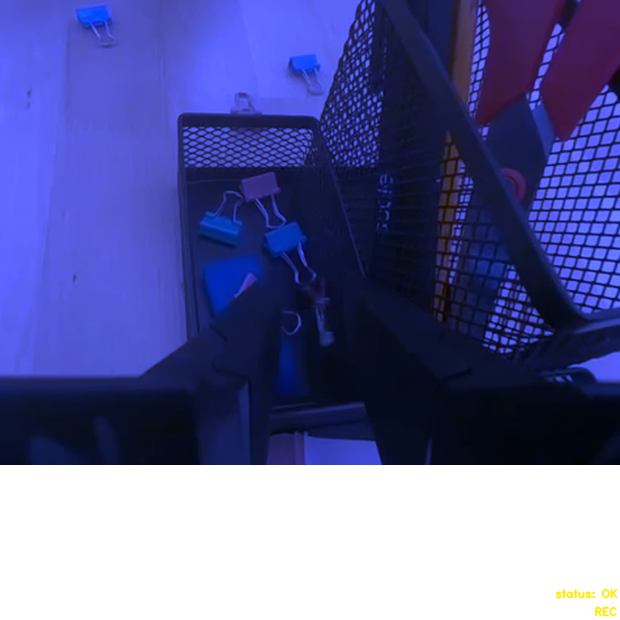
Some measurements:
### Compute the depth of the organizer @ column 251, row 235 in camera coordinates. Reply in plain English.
Along the camera's viewing axis, the organizer @ column 251, row 235 is 16.7 cm out.

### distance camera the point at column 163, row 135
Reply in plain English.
From where the picture was taken, the point at column 163, row 135 is about 18.3 cm away.

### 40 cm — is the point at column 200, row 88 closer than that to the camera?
Yes

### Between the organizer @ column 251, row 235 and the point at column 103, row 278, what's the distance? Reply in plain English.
Taking depth into account, the organizer @ column 251, row 235 and the point at column 103, row 278 are 5.6 cm apart.

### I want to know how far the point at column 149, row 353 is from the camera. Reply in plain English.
The range from the camera to the point at column 149, row 353 is 13.6 cm.

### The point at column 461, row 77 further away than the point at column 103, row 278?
No

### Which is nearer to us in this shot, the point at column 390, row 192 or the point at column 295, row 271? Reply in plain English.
In the comparison between the point at column 390, row 192 and the point at column 295, row 271, the closer to the camera is the point at column 390, row 192.

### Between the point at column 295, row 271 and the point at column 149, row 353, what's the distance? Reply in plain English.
The straight-line distance between the point at column 295, row 271 and the point at column 149, row 353 is 6.0 cm.

